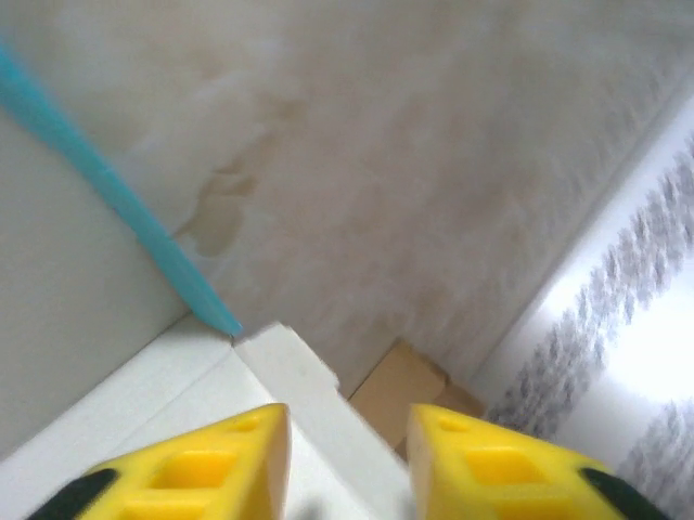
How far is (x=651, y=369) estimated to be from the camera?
46.4 centimetres

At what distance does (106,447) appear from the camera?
0.164 m

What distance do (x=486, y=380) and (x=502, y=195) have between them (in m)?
0.285

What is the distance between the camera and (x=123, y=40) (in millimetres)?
126

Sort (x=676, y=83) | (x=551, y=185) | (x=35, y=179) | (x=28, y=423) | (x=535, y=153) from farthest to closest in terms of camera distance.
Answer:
(x=676, y=83) → (x=551, y=185) → (x=535, y=153) → (x=28, y=423) → (x=35, y=179)

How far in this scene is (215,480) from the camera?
0.072 metres

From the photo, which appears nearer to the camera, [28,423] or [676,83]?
[28,423]

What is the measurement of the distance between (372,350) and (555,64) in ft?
0.796

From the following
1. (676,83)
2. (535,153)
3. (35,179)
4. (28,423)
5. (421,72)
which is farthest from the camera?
(676,83)

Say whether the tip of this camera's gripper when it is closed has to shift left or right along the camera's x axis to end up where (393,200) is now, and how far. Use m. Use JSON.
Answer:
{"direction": "right", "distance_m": 0.026}

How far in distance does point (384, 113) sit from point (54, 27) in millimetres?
138

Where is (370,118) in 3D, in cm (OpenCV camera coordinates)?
(1.1, -7.1, 20.7)

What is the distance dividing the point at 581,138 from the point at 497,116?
15.8cm

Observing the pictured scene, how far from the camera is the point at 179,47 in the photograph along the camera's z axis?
137mm

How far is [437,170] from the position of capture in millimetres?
265

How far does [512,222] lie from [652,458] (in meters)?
0.298

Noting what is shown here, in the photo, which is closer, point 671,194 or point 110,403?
point 110,403

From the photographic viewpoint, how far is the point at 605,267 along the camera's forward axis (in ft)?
1.710

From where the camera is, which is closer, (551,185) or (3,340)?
(3,340)

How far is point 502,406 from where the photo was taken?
516 millimetres

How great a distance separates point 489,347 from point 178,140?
450 millimetres

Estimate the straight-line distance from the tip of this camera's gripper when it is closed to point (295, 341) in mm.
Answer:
79

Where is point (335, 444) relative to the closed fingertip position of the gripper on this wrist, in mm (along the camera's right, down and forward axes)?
(-5, 28, 56)

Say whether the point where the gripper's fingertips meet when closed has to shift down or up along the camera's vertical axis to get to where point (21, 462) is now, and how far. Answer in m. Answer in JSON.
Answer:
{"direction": "down", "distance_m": 0.042}

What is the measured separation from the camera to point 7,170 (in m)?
0.123

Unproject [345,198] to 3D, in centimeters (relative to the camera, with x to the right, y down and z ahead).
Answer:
(-0.1, -3.4, 22.3)

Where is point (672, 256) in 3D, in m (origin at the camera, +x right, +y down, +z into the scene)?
(0.381, -0.010, 0.494)
